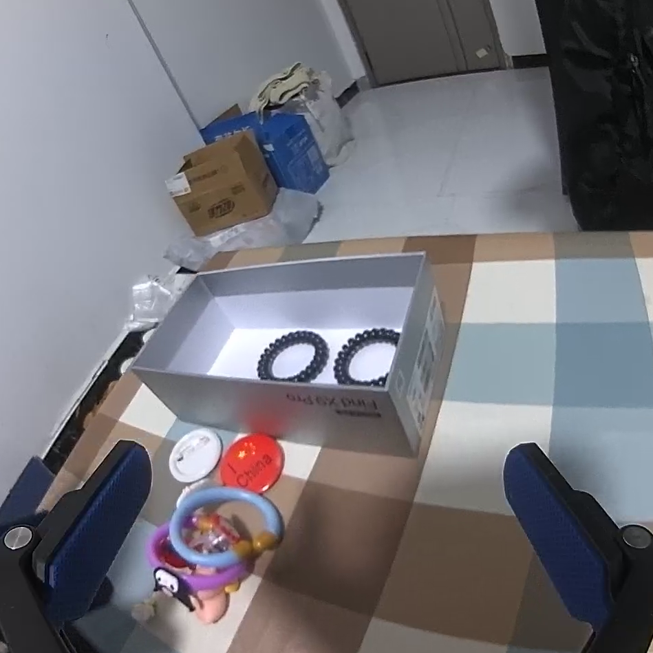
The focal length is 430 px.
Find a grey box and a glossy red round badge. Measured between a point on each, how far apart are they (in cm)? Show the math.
Grey box: at (201, 358), depth ≈ 32.1 cm
Glossy red round badge: at (254, 457), depth ≈ 24.6 cm
Gap across the image ≈ 7.7 cm
Depth gap = 32.1 - 24.6 = 7.5 cm
Distance = √(gap across the image² + depth gap²) = √(7.7² + 7.5²) = 10.7 cm
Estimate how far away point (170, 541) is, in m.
0.202
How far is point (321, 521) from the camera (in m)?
0.207
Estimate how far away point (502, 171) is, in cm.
118.0
